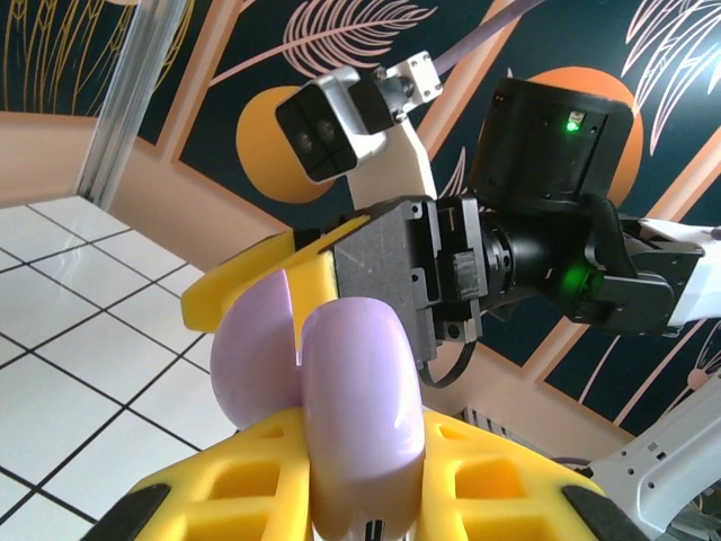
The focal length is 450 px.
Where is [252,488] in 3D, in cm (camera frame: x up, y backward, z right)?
(-3.4, -7.1, -1.7)

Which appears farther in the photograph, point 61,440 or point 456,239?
point 61,440

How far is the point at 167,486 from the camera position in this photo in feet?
0.210

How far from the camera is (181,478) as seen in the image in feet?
0.215

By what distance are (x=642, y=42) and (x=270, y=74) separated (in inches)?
20.10

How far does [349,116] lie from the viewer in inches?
7.47

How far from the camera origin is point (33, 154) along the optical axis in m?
0.595

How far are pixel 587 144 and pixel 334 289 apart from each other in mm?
159

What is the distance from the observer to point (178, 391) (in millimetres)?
456

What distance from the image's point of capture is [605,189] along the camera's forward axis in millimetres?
236

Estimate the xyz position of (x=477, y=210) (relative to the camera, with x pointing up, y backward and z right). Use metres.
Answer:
(0.025, -0.177, 0.047)

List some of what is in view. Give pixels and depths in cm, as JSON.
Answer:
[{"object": "case", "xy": [355, 384], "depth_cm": 7.0}]

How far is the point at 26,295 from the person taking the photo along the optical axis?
45.6cm

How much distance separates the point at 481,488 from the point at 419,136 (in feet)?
2.077

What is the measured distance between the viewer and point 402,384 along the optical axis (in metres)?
0.073

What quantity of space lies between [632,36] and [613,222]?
0.502 meters

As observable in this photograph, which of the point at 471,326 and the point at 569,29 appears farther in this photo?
the point at 569,29

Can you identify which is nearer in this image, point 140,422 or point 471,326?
point 471,326
